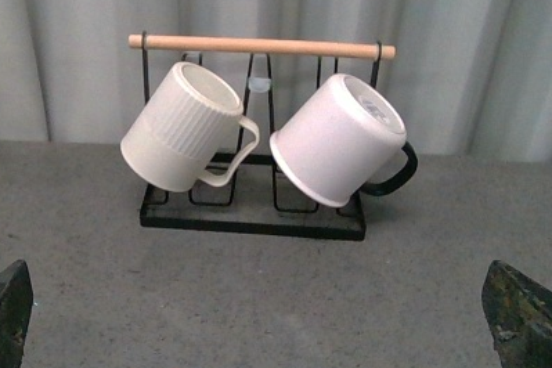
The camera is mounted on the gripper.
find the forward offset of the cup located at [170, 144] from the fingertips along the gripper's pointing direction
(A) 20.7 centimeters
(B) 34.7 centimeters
B
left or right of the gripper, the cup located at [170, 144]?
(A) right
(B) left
B
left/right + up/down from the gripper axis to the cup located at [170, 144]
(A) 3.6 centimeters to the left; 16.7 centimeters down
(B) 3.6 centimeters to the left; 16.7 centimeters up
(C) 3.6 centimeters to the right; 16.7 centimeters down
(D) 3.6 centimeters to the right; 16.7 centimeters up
A
